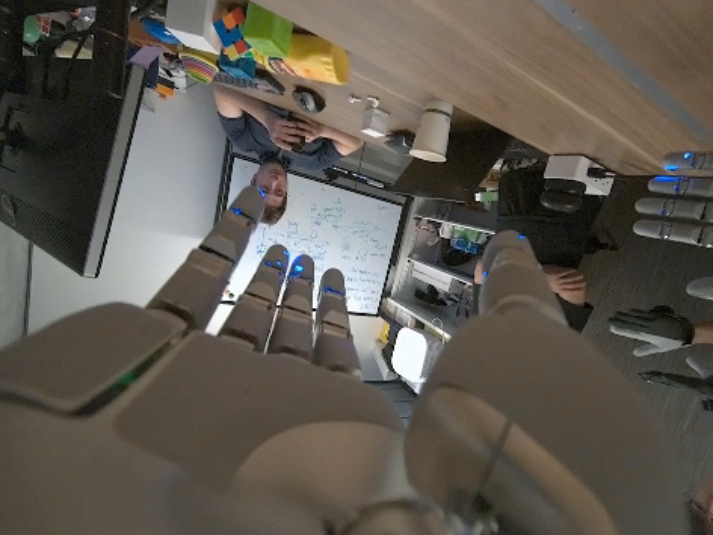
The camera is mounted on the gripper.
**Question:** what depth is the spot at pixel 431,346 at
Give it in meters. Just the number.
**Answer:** 2.063

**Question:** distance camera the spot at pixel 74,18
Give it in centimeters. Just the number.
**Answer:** 70.7

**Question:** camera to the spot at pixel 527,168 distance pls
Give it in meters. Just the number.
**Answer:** 1.561

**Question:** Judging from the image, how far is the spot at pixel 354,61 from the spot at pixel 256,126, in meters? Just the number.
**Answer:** 0.932

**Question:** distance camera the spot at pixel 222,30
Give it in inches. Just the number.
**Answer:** 22.7

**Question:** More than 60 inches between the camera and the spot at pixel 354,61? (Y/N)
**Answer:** N.

